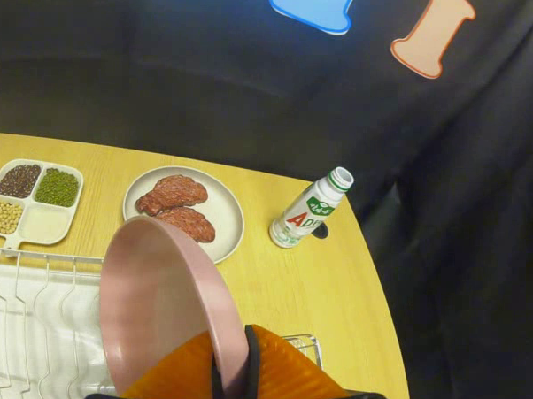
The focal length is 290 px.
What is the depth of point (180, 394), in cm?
7.9
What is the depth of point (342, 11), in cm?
34.9
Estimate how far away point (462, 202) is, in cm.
62.8
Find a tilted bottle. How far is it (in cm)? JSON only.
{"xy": [308, 211], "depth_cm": 43.9}
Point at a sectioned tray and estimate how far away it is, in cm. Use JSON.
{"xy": [34, 202], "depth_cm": 36.3}
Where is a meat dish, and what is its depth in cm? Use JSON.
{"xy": [186, 211], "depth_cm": 46.8}
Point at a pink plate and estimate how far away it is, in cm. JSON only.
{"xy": [158, 301], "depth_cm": 21.5}
